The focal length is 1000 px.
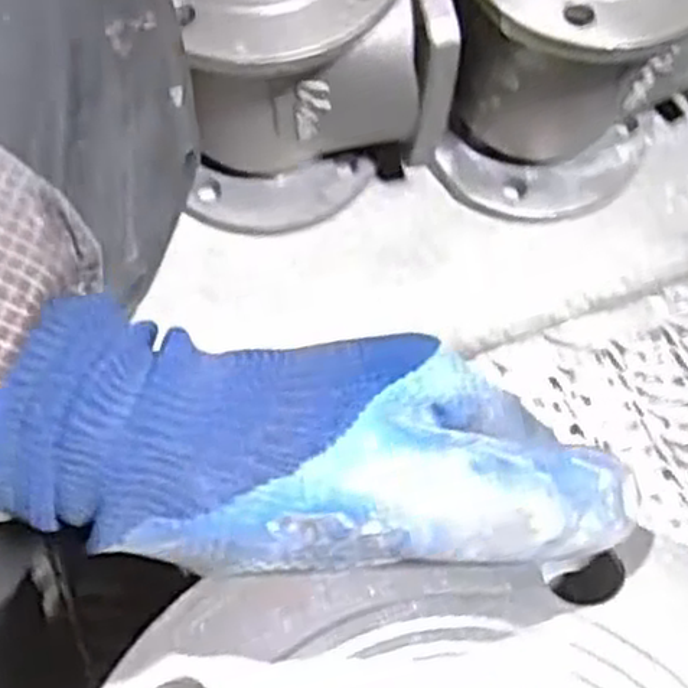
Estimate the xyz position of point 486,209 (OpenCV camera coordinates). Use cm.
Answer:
(10.3, -9.6, 73.3)

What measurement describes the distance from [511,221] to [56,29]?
49.9cm

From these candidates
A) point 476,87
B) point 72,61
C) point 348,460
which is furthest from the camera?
point 476,87

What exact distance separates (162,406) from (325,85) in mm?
429

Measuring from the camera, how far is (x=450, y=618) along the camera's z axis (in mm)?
234

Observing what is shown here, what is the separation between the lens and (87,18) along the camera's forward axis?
28.0 cm

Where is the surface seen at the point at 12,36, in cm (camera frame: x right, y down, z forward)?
(-9.0, -8.3, 27.1)

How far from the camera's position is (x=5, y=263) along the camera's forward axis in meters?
0.203

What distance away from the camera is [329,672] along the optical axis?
0.228 meters

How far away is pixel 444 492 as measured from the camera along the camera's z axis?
216 millimetres

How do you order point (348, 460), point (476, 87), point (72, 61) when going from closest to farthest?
1. point (348, 460)
2. point (72, 61)
3. point (476, 87)

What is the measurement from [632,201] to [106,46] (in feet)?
1.728

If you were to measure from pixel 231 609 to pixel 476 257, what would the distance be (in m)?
0.525

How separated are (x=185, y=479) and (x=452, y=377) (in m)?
0.069

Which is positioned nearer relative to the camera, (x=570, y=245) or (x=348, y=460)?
(x=348, y=460)

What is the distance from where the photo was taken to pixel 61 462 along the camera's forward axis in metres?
0.215

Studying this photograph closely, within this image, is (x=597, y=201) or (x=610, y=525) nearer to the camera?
(x=610, y=525)

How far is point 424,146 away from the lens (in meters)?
0.680

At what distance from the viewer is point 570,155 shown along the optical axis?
727 millimetres

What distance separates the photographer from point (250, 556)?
22.0 centimetres

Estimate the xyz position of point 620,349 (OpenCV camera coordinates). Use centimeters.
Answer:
(13.0, 0.3, 47.9)

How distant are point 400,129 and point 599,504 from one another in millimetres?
474
